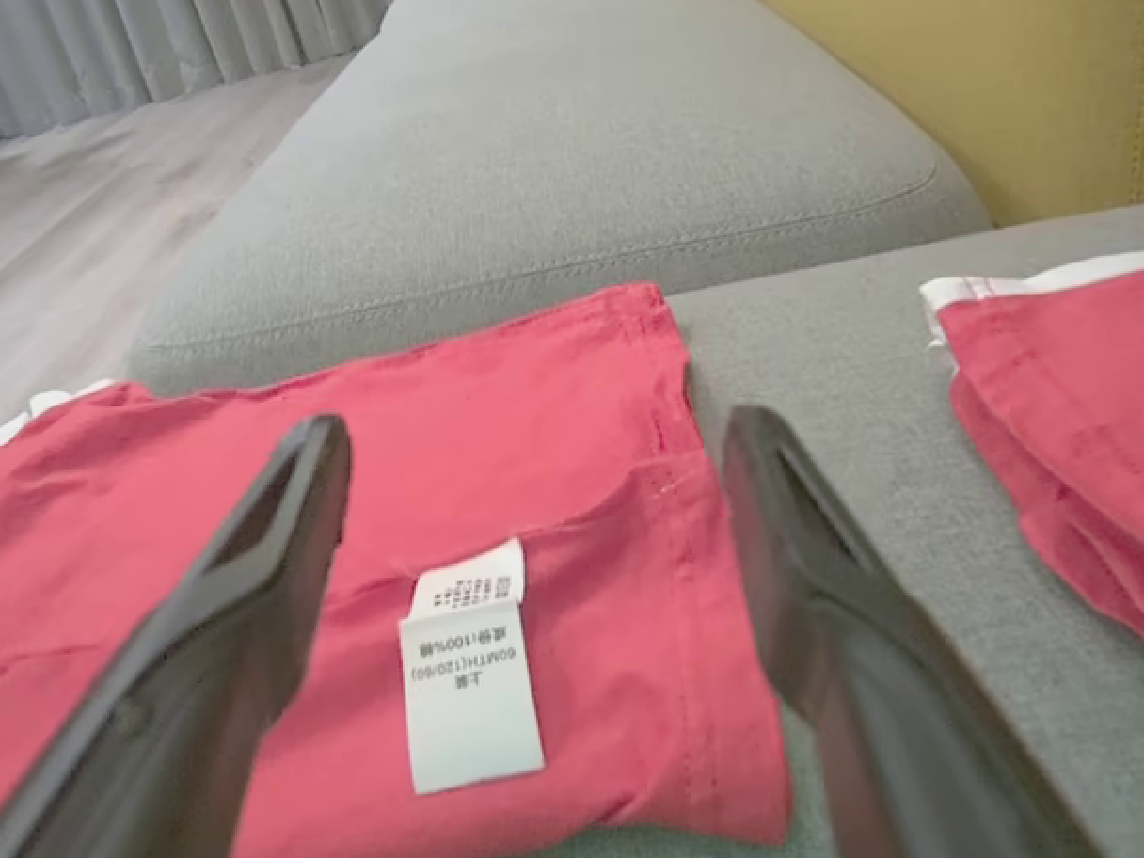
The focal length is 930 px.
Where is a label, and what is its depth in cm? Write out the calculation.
Location: (467, 668)
Edge pixels: (404, 672), (526, 660)
Span in pixels = √((526 - 404)² + (672 - 660)²) = 123 px
Real span ≈ 2.6 cm
Distance = focal length · real span / span in pixels = 930 · 2.6 / 123 = 19.7 cm
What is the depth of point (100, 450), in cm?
34.6
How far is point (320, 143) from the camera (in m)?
0.804
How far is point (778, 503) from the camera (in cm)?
9.2
